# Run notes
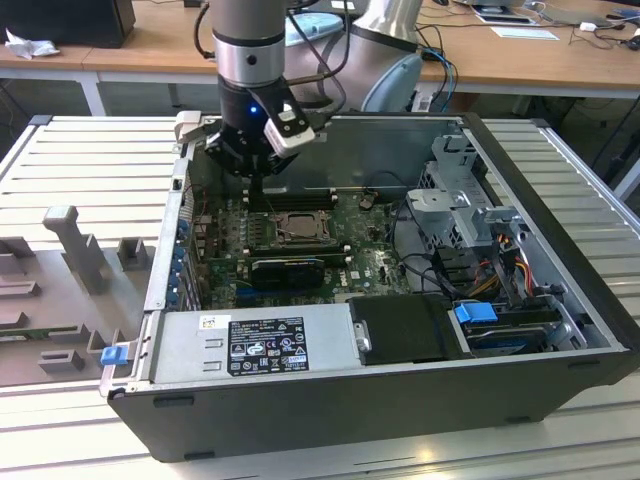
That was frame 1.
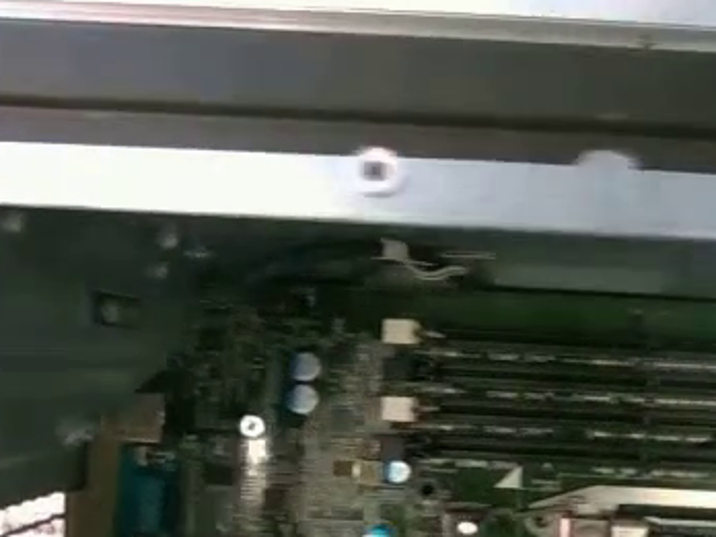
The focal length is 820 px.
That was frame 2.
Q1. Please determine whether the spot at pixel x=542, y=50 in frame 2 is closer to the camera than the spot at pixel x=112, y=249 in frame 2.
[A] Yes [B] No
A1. [A]

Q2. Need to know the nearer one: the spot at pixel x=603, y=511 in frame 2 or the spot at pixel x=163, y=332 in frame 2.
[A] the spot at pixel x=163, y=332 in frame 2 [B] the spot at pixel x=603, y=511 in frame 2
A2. [A]

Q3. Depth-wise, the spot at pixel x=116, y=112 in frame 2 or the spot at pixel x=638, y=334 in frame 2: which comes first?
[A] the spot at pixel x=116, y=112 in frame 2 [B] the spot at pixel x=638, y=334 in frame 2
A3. [A]

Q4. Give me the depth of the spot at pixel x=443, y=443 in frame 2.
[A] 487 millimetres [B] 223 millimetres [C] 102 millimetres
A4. [B]

